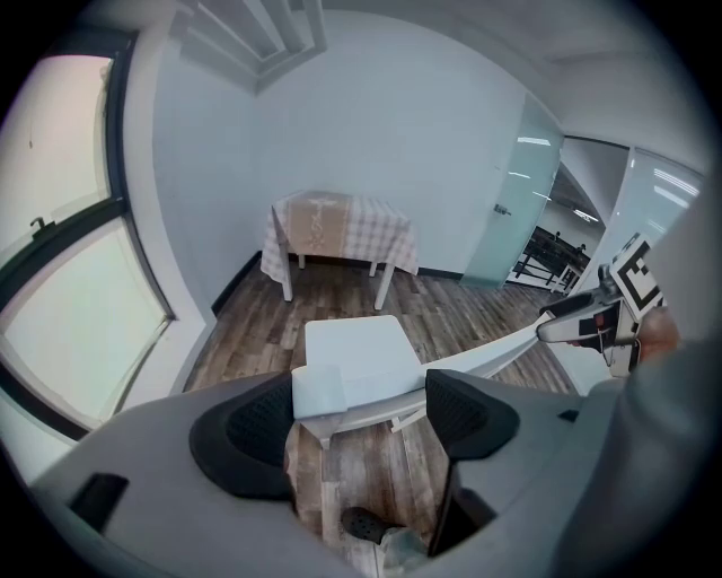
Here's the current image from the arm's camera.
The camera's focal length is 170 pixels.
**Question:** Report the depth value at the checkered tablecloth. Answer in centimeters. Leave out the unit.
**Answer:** 89.3

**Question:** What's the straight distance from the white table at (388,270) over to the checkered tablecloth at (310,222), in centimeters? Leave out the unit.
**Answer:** 58.7

